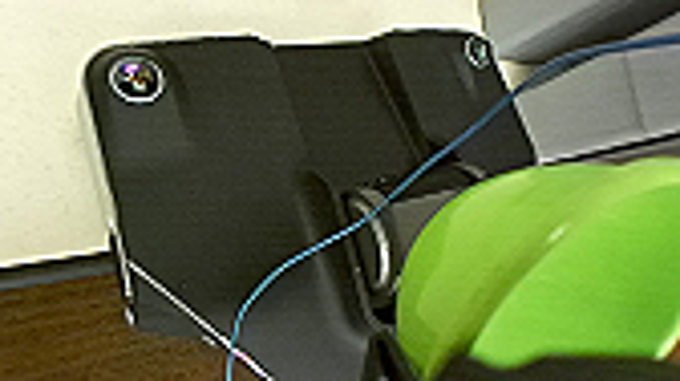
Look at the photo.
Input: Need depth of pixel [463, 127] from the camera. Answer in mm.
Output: It's roughly 587 mm from the lens.
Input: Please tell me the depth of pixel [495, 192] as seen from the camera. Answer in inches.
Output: 5.4 in or so.
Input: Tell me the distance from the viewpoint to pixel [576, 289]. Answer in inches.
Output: Roughly 6.5 in from the viewpoint.
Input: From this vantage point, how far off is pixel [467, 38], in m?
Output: Somewhere near 0.652 m.
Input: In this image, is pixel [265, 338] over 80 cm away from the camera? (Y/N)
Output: N
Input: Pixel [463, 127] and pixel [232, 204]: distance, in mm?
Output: Straight line: 379 mm.
